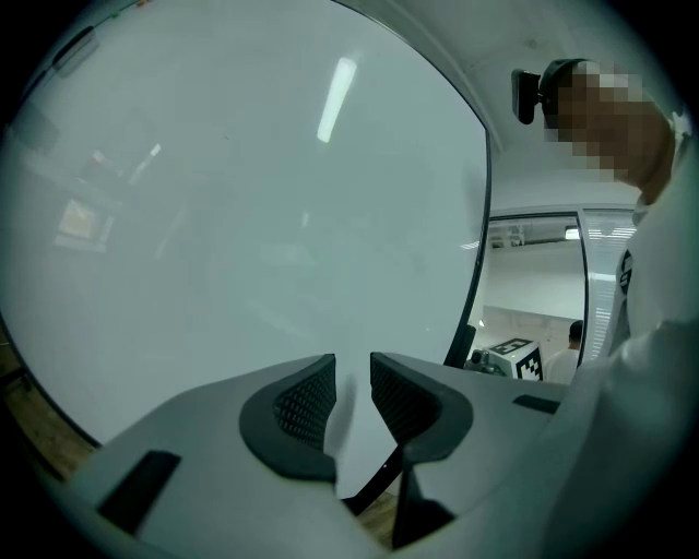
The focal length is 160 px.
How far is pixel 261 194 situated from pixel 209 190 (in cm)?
6.3

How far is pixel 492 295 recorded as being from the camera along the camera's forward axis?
2.313 meters

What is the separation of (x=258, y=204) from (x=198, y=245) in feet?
0.270

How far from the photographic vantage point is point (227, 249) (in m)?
0.158

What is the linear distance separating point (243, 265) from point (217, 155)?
0.139 metres

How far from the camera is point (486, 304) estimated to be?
2.334 meters

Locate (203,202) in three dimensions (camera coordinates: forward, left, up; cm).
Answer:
(13.9, 16.5, 8.4)

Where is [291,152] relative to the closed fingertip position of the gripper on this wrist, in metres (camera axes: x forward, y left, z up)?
(0.066, 0.085, 0.214)

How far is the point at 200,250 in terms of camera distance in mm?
144

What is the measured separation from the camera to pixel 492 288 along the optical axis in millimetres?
2351

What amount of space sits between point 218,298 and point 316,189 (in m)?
0.178

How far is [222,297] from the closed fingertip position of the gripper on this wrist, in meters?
0.164

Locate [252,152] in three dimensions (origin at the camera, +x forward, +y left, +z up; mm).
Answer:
(154, 119, 152)

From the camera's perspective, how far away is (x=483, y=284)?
237.8 cm

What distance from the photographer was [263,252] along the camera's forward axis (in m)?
0.176

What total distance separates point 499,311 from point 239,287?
335.5cm

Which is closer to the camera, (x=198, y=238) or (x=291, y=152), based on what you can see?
(x=198, y=238)

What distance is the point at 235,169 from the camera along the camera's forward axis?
14.9 cm

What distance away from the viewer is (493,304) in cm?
225.2

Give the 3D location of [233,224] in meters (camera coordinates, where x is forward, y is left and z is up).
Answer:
(0.157, 0.132, 0.059)

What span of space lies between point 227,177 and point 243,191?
0.088ft
